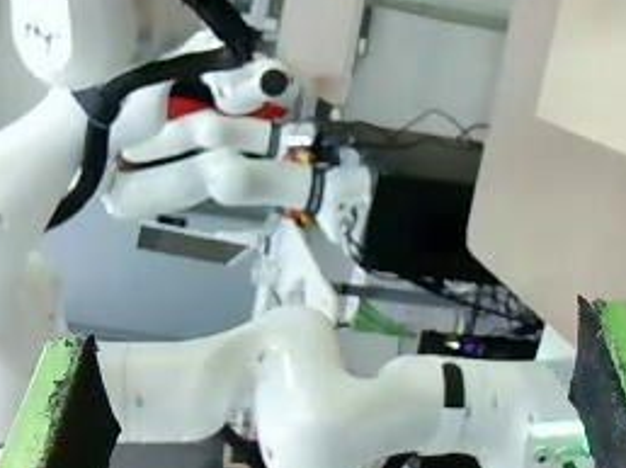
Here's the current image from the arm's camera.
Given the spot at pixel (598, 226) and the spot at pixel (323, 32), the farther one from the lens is the spot at pixel (323, 32).
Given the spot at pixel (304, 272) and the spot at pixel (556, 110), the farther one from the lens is the spot at pixel (304, 272).
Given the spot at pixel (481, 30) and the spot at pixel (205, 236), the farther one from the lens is the spot at pixel (481, 30).
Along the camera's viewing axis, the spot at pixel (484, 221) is 3.5 ft out.
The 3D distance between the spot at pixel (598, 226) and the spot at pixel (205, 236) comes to 6.5 ft.
